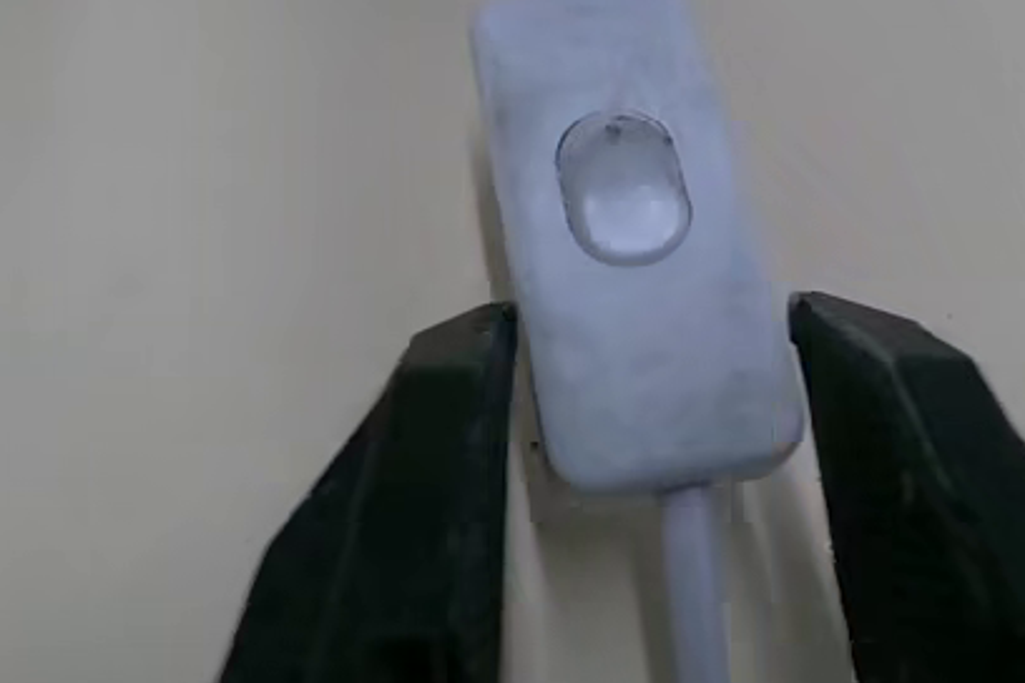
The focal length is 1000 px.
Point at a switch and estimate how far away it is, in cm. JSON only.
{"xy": [631, 257], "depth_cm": 9.2}
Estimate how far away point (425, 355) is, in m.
0.081
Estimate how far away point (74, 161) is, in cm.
12.1
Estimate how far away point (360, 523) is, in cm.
6.6
